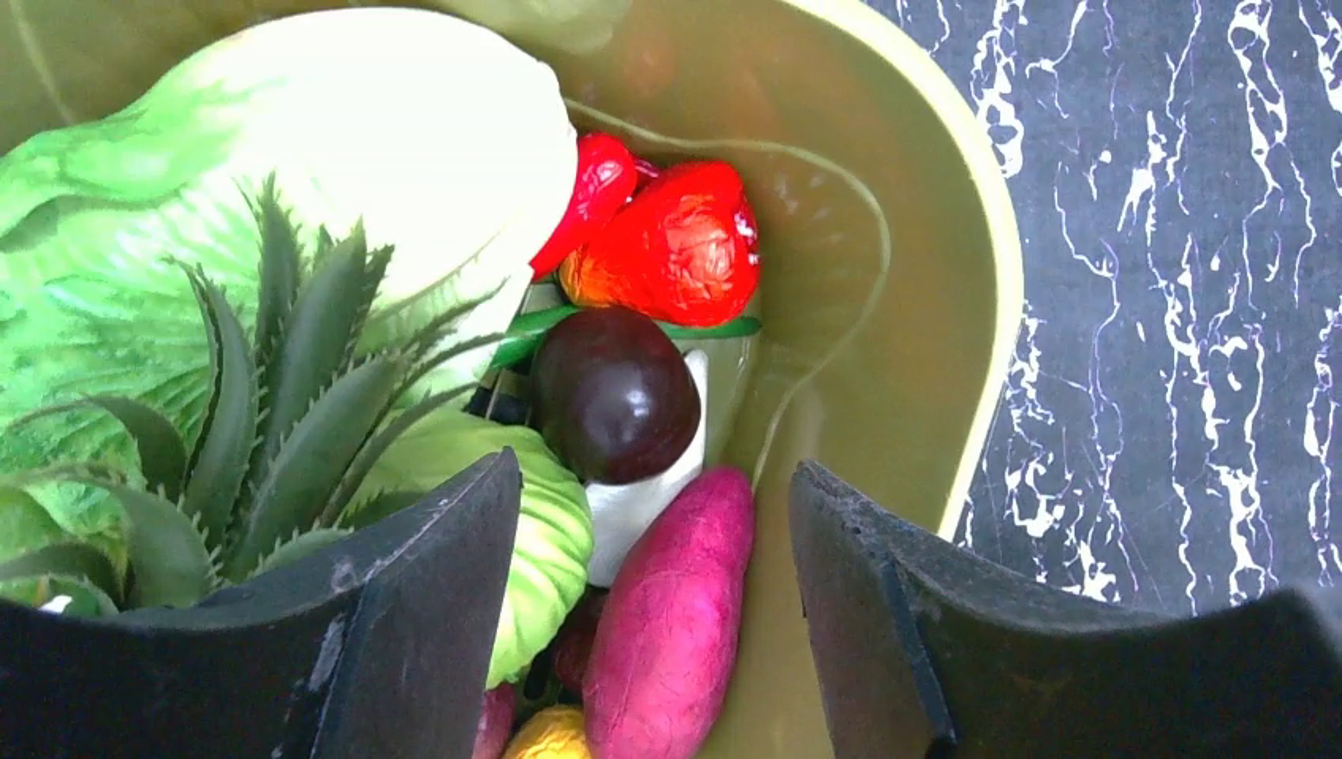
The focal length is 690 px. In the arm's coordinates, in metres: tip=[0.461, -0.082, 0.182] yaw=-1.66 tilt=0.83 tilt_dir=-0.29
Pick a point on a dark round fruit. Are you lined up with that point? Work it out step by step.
Dark round fruit: at (613, 383)
Spot straight below the gripper: (603, 427)
Gap right in the picture ≈ 0.003 m
Gap up in the picture ≈ 0.014 m
Picture right, in the arm's axes = (cos(yaw), sin(yaw)) = (cos(-1.66), sin(-1.66)) = (-0.089, -0.996)
Picture up, in the arm's axes = (-sin(yaw), cos(yaw)) = (0.996, -0.089)
Move = gap right × picture right + gap up × picture up = 0.003 × (-0.089, -0.996) + 0.014 × (0.996, -0.089) = (0.014, -0.004) m
New position = tip + move = (0.461, -0.082) + (0.014, -0.004) = (0.475, -0.086) m
Distance to move = √(0.014² + (-0.004)²) = 0.015 m
Lined up (within 0.02 m)? 0.015 < 0.02, so yes
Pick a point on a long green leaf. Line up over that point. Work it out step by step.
Long green leaf: at (304, 473)
Spot straight below the gripper: (603, 427)
Gap right in the picture ≈ -0.070 m
Gap up in the picture ≈ 0.002 m
Picture right, in the arm's axes = (cos(yaw), sin(yaw)) = (cos(-1.66), sin(-1.66)) = (-0.089, -0.996)
Picture up, in the arm's axes = (-sin(yaw), cos(yaw)) = (0.996, -0.089)
Move = gap right × picture right + gap up × picture up = -0.070 × (-0.089, -0.996) + 0.002 × (0.996, -0.089) = (0.008, 0.070) m
New position = tip + move = (0.461, -0.082) + (0.008, 0.070) = (0.469, -0.012) m
Distance to move = √(0.008² + 0.070²) = 0.070 m
Already lined up (within 0.02 m)? 0.070 ≥ 0.02, so no
